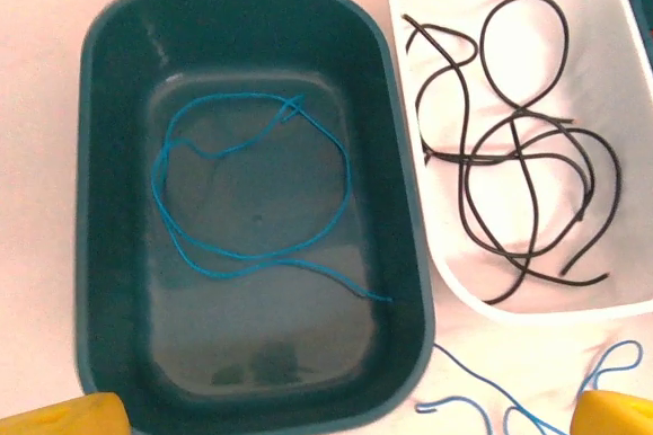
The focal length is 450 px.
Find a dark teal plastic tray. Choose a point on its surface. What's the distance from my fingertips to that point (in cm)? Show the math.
Where the fingertips would meet: pixel (348, 415), depth ≈ 9.4 cm
Dark teal plastic tray: pixel (268, 355), depth ≈ 26.1 cm
Forward = object depth - fingertip depth = 26.1 - 9.4 = 16.7 cm
Right of the fingertips ≈ -4.4 cm
Down from the fingertips ≈ 2.7 cm
Distance = √(forward² + right² + down²) = √(16.7² + (-4.4)² + 2.7²) = 17.5 cm
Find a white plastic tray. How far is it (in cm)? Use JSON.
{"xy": [607, 90], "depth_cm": 30.1}
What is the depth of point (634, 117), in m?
0.282
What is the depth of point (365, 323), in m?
0.272
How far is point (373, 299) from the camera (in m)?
0.275
